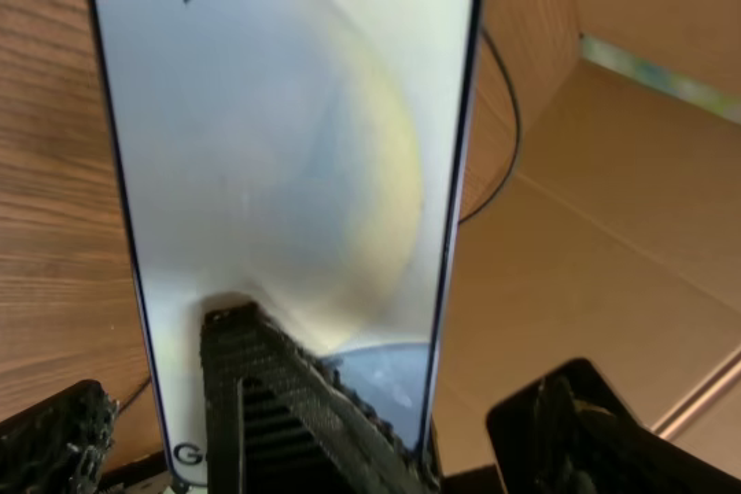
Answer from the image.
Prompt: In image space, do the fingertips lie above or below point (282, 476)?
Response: above

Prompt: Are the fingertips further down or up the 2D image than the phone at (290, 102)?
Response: down

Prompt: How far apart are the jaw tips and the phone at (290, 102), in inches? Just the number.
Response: 2.5

